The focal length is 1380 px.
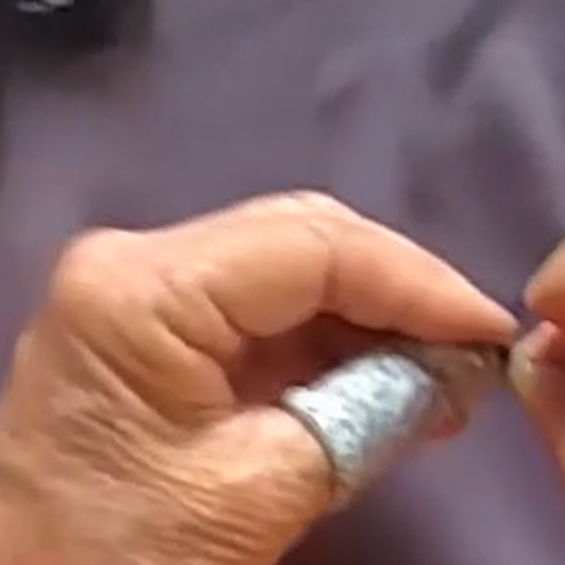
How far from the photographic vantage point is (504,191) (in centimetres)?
32.3

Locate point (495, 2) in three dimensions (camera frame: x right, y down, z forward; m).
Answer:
(0.049, -0.065, 0.317)

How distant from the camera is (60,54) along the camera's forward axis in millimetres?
315

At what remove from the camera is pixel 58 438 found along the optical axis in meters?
0.248

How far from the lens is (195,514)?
0.821 feet

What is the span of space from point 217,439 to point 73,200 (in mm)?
85

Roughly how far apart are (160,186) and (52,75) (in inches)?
1.35

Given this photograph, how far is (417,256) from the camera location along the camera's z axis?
270mm

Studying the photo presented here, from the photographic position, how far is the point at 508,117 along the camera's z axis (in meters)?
0.322

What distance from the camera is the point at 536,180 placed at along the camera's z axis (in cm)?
32.3

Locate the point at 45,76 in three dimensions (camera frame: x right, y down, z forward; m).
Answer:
(-0.053, -0.046, 0.315)

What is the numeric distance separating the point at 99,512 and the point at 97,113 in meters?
0.104

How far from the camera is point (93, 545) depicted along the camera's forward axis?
0.247m

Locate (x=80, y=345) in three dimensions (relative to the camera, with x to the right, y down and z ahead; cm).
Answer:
(-3.5, 1.1, 24.5)

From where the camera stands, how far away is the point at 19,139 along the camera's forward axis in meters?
0.316

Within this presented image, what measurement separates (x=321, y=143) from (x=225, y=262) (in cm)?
7.6
